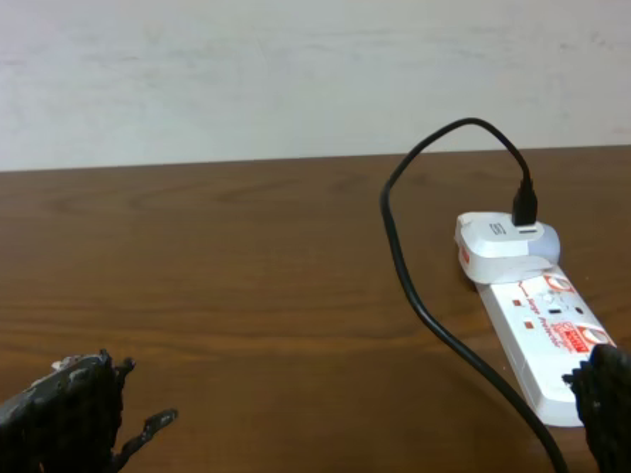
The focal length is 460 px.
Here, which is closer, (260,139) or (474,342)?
(474,342)

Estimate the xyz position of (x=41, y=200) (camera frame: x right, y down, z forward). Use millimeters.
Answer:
(-321, -43, 556)

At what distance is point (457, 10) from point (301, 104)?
21.3 cm

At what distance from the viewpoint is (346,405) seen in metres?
0.28

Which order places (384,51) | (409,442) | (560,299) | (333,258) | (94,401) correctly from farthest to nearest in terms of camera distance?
(384,51) > (333,258) > (560,299) > (409,442) > (94,401)

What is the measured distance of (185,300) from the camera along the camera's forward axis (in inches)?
14.97

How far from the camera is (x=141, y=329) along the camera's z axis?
14.00 inches

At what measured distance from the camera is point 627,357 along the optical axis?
81mm

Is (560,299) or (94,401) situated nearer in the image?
(94,401)

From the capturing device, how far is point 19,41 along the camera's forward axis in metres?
0.54

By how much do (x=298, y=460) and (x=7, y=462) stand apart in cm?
21.2

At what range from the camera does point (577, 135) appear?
0.59 metres

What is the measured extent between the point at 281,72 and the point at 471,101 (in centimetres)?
24.1

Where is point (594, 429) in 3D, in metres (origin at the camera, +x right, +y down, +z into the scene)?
(0.056, 0.039, 0.089)

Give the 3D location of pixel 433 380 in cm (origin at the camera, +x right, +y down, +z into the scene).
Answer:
(7.5, 9.2, 29.1)

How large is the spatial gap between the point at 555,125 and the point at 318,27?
330 mm

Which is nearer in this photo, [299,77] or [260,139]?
[299,77]

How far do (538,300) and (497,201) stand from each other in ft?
0.60

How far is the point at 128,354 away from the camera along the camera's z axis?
0.34m

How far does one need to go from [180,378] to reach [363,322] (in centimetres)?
13.2

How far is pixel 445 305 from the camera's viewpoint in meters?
0.35

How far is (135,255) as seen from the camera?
0.44 m

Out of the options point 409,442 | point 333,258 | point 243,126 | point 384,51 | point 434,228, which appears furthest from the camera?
point 243,126
